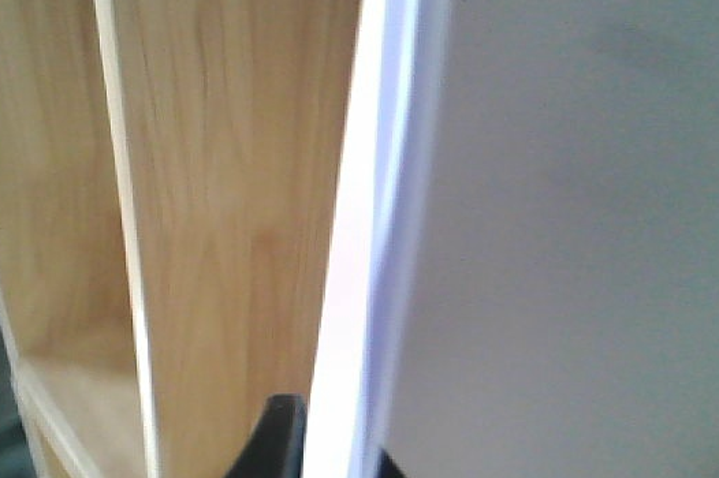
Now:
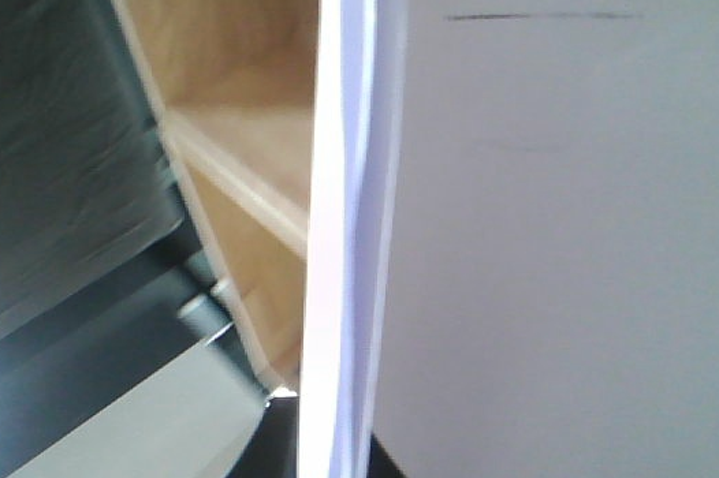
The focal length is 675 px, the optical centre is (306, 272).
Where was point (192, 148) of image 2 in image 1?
[38, 407]
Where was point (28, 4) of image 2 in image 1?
out of view
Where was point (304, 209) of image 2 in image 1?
out of view
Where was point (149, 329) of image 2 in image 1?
out of view
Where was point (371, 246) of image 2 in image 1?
moved
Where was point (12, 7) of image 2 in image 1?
out of view
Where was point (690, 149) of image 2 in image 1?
out of view
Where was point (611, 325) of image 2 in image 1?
out of view
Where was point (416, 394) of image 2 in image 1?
out of view
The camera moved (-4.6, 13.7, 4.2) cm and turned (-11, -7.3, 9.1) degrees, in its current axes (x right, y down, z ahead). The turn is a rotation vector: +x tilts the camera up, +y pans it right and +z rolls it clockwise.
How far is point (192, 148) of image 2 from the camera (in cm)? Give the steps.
Match in image 1: (38, 407)
Lens distortion: small
With the camera's turn undone = (38, 407) rotated by (11, 7.3, -9.1) degrees = (151, 305)
Parallax in y = 305 - 148 = 157 px
Pixels from centre = 305 - 272 = 33 px
Depth = (focal length * move down - pixels from centre * move ahead) / parallax = (675 * 13.7 - 33 * 4.2) / 157 = (9247.5 - 138.6) / 157 = 9108.9 / 157 = 58.0 cm
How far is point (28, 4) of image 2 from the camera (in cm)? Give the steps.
Match in image 1: out of view, so can't triangulate
Depth by eye ≈ 100.4 cm
